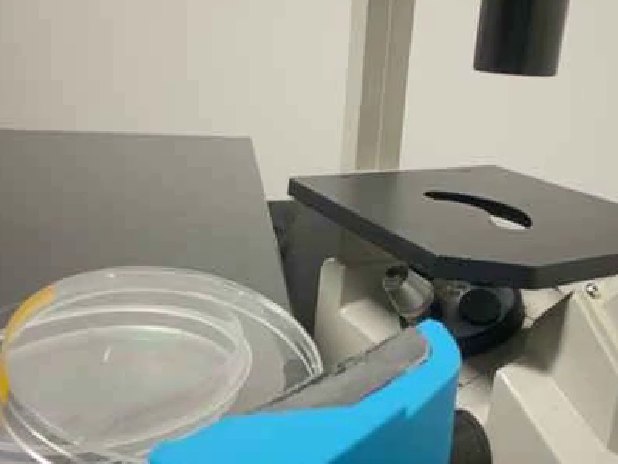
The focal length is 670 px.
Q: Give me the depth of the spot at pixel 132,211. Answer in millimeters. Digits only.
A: 435
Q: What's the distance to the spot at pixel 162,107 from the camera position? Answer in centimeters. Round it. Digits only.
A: 91
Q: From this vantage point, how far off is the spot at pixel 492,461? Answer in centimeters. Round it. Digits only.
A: 33
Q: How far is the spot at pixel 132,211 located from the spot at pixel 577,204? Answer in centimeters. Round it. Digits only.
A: 28
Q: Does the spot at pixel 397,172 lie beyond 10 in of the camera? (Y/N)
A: Y
